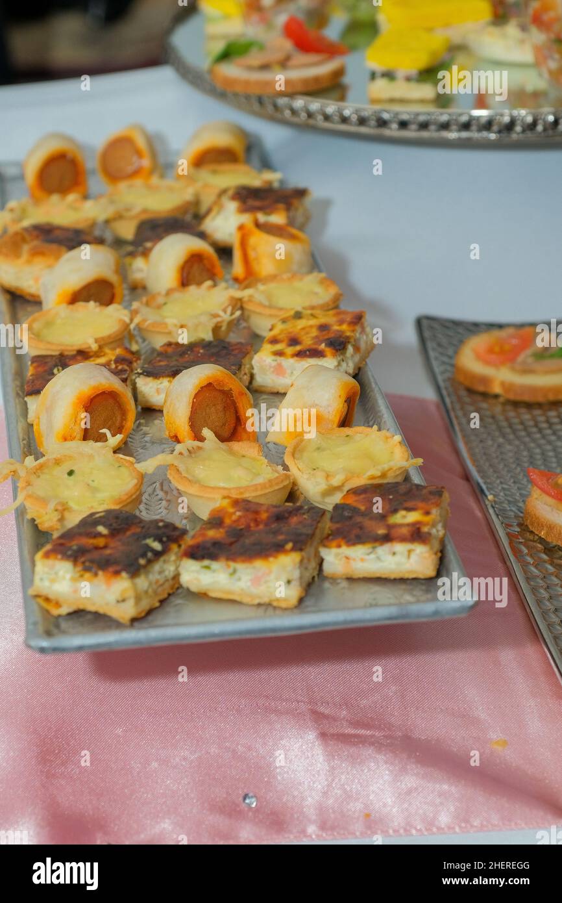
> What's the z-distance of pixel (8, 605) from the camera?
The camera sees pixel (8, 605) at a depth of 59.8 centimetres.
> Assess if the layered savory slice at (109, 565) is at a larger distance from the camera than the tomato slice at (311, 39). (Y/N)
N
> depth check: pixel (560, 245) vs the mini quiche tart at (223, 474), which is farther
In this photo, of pixel (560, 245) and the mini quiche tart at (223, 474), the more distant one is pixel (560, 245).
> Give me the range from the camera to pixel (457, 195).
Pixel (457, 195) sits 87.8 centimetres from the camera.
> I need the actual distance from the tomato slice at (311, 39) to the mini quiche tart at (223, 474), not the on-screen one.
The distance from the tomato slice at (311, 39) to the mini quiche tart at (223, 474) is 38.9 centimetres.
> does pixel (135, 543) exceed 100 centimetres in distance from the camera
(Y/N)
N
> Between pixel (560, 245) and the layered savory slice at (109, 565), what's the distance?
The segment joining pixel (560, 245) and the layered savory slice at (109, 565) has a length of 41.2 centimetres.
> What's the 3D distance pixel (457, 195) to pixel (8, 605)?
Going straight from pixel (457, 195) to pixel (8, 605) covers 39.5 centimetres.
